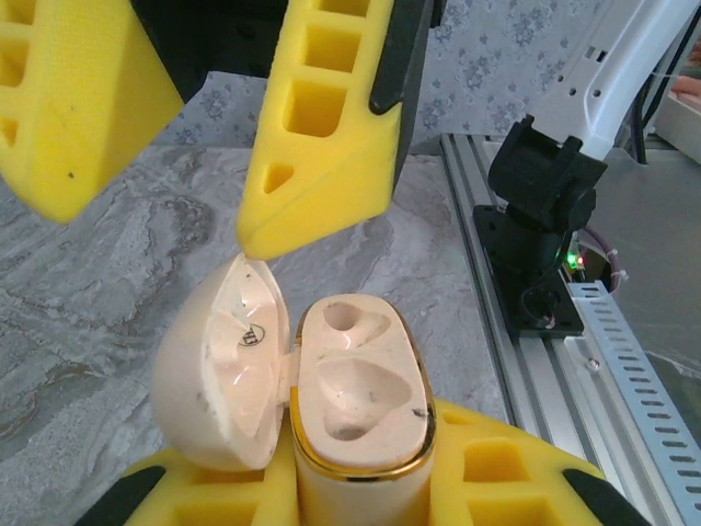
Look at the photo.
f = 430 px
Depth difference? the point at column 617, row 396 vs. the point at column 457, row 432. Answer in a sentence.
The point at column 617, row 396 sits deeper in the scene than the point at column 457, row 432, by 27.8 centimeters.

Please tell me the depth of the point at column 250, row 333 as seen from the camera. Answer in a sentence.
The range from the camera to the point at column 250, row 333 is 7.1 centimeters.

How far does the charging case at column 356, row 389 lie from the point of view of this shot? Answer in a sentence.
Measured from the camera, the charging case at column 356, row 389 is 7.2 centimeters away.

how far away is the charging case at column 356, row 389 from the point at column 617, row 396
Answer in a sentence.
In the real scene, the point at column 617, row 396 and the charging case at column 356, row 389 are separated by 36.1 centimeters, point to point.

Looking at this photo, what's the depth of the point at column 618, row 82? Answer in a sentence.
From the lens, the point at column 618, row 82 is about 31.7 centimeters away.

